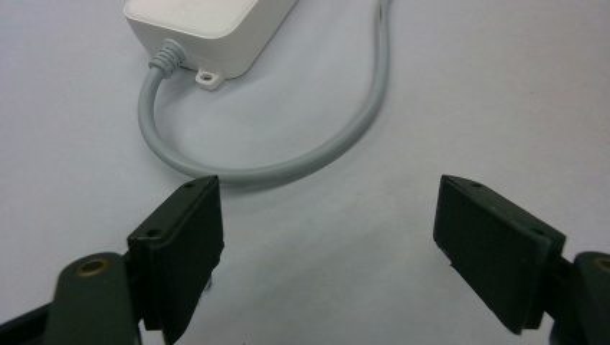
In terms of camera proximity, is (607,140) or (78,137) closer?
(607,140)

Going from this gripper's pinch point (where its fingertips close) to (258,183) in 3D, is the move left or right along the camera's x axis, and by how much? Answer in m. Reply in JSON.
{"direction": "left", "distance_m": 0.031}

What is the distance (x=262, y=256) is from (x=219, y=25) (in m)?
0.11

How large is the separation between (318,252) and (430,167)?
2.49 inches

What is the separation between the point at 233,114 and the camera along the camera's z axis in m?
0.16

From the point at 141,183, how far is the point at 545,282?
15.3cm

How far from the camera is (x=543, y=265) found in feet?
0.20

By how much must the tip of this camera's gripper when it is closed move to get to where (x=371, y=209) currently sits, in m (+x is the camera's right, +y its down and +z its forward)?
(0.018, 0.009, 0.020)

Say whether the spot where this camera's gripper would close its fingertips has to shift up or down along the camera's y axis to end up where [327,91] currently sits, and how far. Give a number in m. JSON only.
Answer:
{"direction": "up", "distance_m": 0.050}

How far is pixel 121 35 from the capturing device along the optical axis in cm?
20.1

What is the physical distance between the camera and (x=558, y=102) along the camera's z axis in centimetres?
15.1

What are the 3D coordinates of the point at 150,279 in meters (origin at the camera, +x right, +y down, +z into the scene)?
(-0.032, 0.022, 0.064)

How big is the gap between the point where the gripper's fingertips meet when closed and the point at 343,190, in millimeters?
26

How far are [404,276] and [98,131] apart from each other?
0.17m

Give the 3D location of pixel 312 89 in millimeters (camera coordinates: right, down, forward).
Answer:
(5, -44, 167)

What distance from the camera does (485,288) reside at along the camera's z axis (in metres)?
0.08

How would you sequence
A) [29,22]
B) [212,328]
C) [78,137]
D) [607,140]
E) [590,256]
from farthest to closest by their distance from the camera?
[29,22] → [78,137] → [607,140] → [212,328] → [590,256]

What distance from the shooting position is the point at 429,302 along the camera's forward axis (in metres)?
0.11

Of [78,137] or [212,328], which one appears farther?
[78,137]

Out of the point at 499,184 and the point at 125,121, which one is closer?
the point at 499,184

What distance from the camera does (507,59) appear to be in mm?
167

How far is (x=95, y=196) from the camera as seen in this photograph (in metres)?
0.15

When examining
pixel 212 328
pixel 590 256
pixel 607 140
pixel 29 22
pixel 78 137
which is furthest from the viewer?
pixel 29 22

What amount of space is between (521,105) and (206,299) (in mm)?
169

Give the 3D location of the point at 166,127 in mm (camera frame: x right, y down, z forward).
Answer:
(-72, -23, 162)

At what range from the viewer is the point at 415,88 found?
0.533 feet

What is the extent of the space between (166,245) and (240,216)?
0.07m
